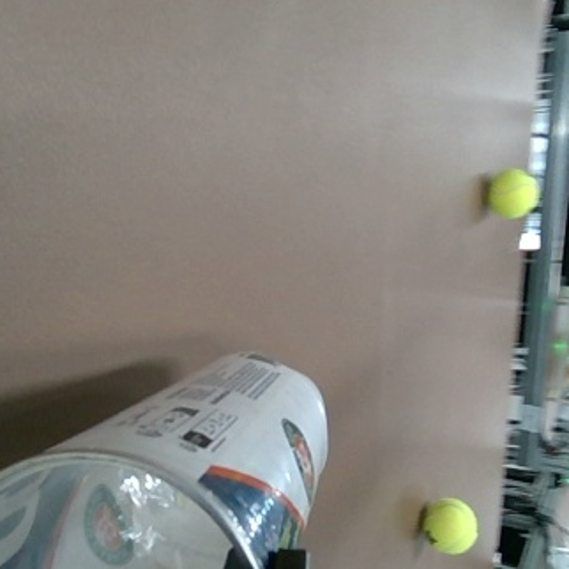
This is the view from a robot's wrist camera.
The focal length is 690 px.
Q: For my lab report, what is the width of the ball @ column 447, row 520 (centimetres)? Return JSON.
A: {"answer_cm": 6.4}
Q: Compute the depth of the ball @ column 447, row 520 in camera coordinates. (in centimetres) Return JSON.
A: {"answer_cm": 83.9}
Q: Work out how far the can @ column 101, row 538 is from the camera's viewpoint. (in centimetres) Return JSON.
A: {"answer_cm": 21.1}
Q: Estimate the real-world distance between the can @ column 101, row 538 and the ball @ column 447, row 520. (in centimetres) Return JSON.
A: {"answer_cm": 68.5}
